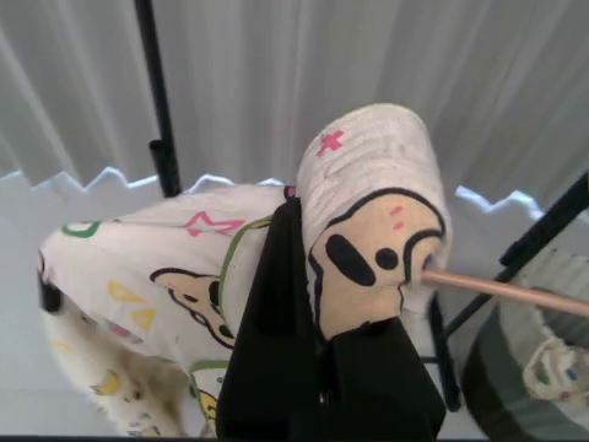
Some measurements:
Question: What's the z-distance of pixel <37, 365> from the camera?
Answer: Depth: 108.2 cm.

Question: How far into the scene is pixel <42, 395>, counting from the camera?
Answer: Close to 103.5 cm.

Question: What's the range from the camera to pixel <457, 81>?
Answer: It's about 118.1 cm away.

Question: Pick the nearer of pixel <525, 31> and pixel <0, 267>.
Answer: Pixel <525, 31> is closest.

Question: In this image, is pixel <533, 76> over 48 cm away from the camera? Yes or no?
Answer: yes

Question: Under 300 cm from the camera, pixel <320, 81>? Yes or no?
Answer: yes

